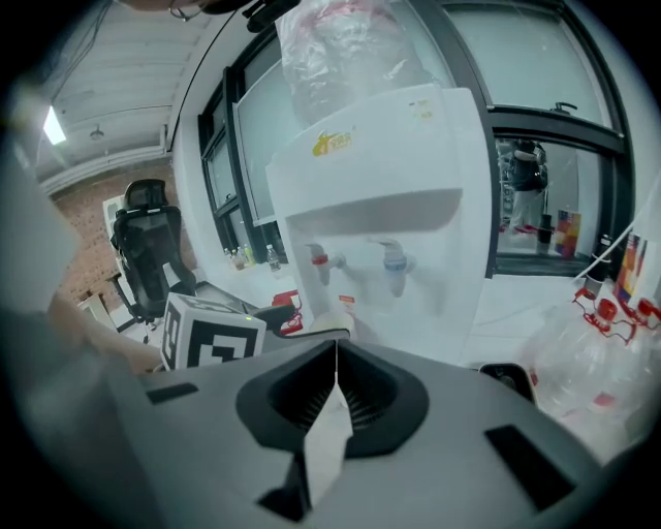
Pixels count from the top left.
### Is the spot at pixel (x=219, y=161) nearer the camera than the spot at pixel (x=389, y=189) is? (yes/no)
no

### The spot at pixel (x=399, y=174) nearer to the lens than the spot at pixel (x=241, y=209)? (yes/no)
yes

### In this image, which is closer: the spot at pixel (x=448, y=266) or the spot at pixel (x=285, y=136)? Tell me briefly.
Closer: the spot at pixel (x=448, y=266)

